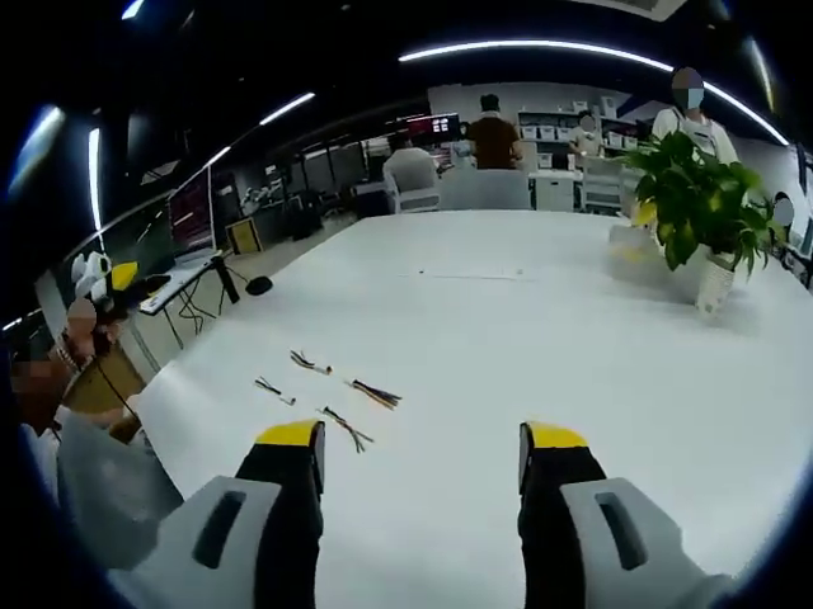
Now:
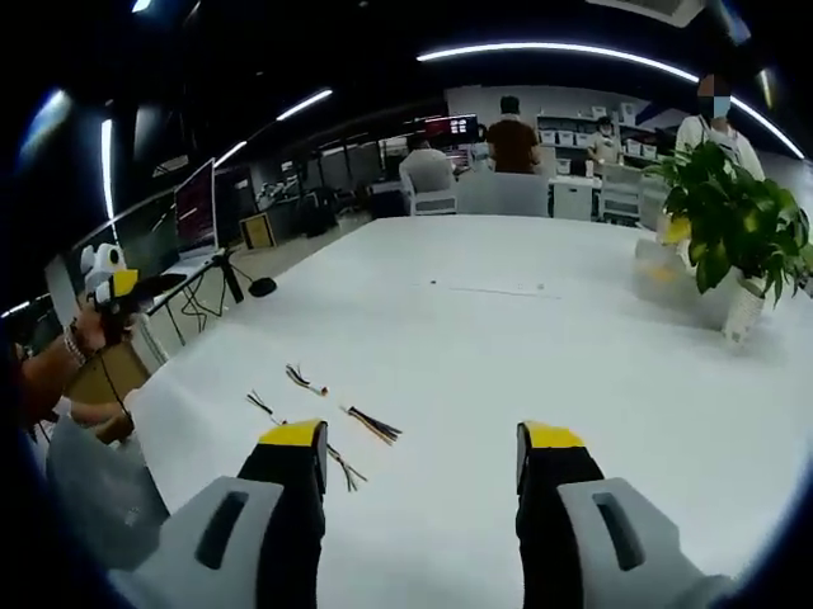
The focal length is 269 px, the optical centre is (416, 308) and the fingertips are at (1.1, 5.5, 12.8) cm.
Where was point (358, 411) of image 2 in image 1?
[361, 384]
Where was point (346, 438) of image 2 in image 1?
[350, 408]
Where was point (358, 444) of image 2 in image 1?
[363, 412]
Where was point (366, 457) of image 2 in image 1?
[371, 422]
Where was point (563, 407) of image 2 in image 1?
[548, 387]
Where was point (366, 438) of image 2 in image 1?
[369, 407]
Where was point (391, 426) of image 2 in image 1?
[392, 394]
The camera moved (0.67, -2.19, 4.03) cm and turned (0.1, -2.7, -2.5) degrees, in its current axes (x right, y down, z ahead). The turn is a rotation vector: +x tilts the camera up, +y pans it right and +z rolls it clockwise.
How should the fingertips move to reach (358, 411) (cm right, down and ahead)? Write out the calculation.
Match in image 1: (361, 384)
Lens distortion: too large to triangulate
Depth ≈ 28.4 cm
Right of the camera ≈ -6.6 cm
Down from the camera ≈ 11.8 cm
From the fingertips = (right, down, depth) − fingertips = (-6.6, 11.8, 28.4) − (1.1, 5.5, 12.8) = (-7.7, 6.3, 15.6) cm
If I closed now, would that point be between the fingertips? no
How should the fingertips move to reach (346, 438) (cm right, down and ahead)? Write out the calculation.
Match in image 1: (350, 408)
Lens distortion: too large to triangulate
Depth ≈ 25.4 cm
Right of the camera ≈ -7.4 cm
Down from the camera ≈ 13.8 cm
From the fingertips = (right, down, depth) − fingertips = (-7.4, 13.8, 25.4) − (1.1, 5.5, 12.8) = (-8.5, 8.3, 12.6) cm
If I closed now, would that point be between the fingertips? no
